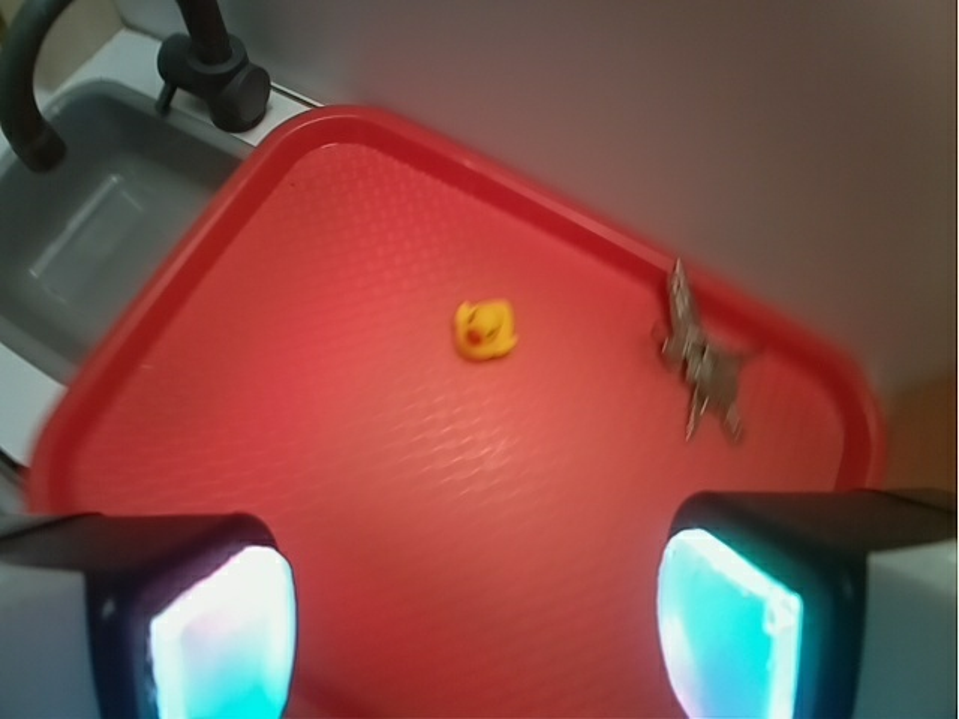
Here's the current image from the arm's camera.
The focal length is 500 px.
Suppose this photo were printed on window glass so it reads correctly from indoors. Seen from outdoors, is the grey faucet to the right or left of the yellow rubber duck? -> right
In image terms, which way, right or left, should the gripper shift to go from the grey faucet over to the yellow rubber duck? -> right
